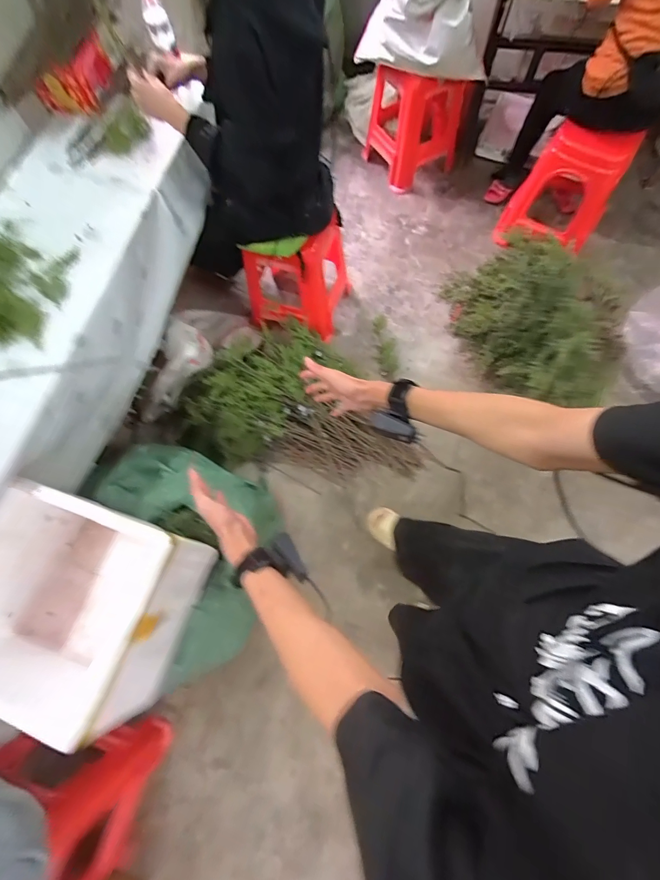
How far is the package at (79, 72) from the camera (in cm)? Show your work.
Edges: (47, 109), (108, 56)
True size ≈ 24.7 cm
Apparent size = √((108 - 47)² + (109 - 56)²) = 81 px
Focal length ≈ 370 px
Depth = focal length × true size / apparent size = 370 × 24.7 / 81 = 112.8 cm
